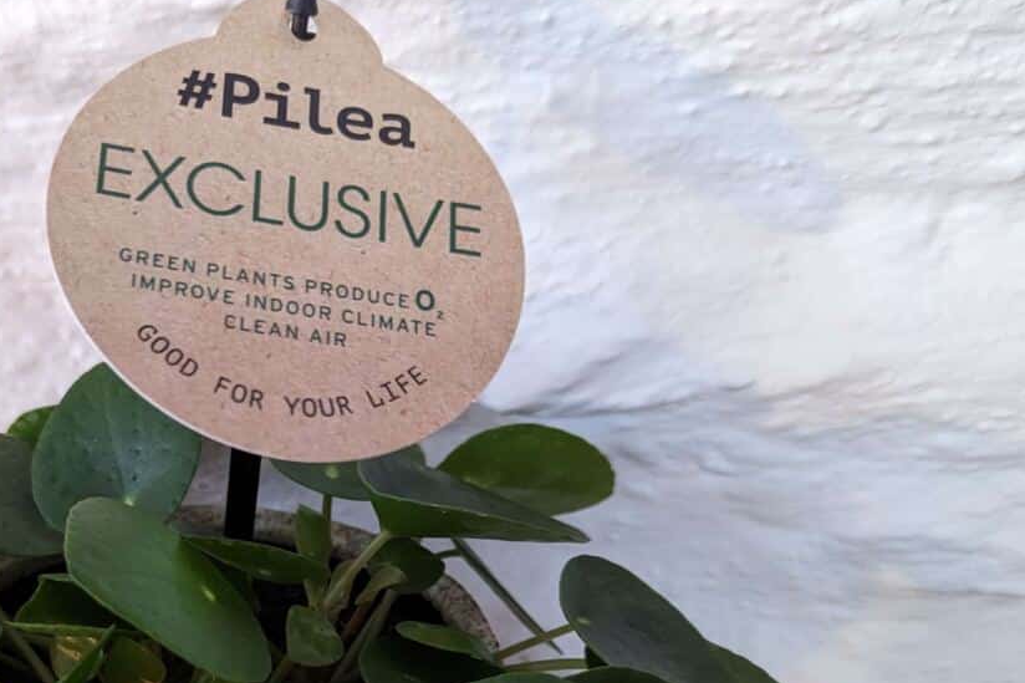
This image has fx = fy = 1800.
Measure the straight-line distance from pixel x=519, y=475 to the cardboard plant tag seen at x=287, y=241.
4.0 in
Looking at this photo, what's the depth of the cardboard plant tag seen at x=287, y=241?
14.2 in
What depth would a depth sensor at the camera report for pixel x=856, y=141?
17.2 in
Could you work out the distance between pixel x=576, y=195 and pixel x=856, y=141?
2.7 in
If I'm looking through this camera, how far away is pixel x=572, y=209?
17.9 in
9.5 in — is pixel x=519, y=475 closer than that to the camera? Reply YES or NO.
NO
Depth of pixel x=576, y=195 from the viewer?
17.8 in
